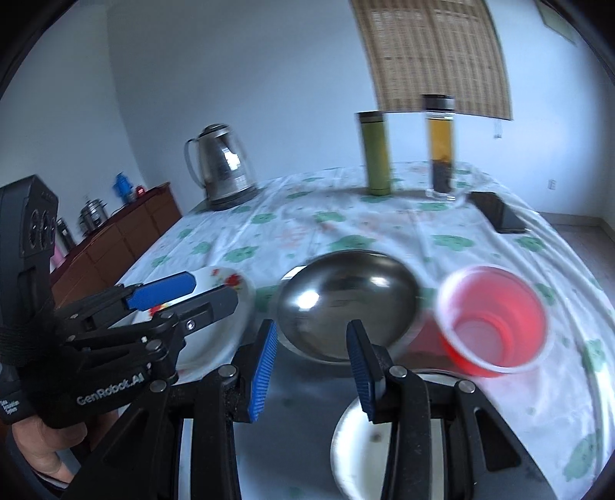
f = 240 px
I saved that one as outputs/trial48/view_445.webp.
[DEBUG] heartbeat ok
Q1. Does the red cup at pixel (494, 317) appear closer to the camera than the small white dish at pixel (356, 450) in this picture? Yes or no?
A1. No.

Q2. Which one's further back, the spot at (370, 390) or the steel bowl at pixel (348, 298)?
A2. That would be the steel bowl at pixel (348, 298).

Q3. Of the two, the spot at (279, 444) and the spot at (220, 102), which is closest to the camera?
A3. Closer: the spot at (279, 444)

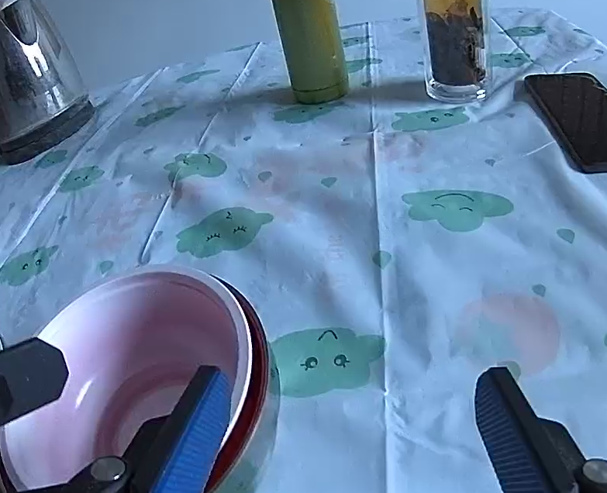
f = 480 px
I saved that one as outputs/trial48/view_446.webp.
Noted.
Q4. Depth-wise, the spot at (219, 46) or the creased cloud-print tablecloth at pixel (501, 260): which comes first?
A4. Going with the creased cloud-print tablecloth at pixel (501, 260).

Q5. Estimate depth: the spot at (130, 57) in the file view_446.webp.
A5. I'd say 1797 millimetres.

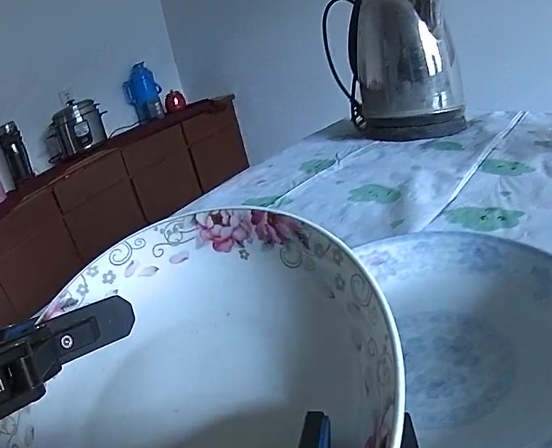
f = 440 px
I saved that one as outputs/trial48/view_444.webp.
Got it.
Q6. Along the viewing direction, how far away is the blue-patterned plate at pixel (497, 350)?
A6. 188 millimetres.

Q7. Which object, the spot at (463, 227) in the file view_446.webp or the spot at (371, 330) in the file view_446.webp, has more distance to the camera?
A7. The spot at (463, 227) in the file view_446.webp is the more distant one.

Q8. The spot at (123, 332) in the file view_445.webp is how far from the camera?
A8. Maybe 81 millimetres.

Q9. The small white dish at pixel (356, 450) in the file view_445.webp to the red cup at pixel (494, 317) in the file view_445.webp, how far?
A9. Roughly 185 millimetres in a straight line.

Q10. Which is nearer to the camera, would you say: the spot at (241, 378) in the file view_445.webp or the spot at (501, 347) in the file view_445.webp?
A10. The spot at (241, 378) in the file view_445.webp is in front.

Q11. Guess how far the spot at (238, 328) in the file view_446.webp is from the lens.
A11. Depth: 166 millimetres.

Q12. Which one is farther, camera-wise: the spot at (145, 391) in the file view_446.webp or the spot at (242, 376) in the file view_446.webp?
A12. The spot at (145, 391) in the file view_446.webp is deeper.

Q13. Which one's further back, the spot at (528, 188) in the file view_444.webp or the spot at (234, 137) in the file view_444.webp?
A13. The spot at (234, 137) in the file view_444.webp, it's more distant.

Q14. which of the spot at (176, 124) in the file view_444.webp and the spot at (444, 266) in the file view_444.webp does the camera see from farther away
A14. The spot at (176, 124) in the file view_444.webp is more distant.

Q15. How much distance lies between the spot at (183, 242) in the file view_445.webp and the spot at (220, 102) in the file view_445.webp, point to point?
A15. approx 1702 millimetres

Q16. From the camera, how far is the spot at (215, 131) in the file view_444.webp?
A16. The camera is 2472 millimetres from the spot at (215, 131) in the file view_444.webp.

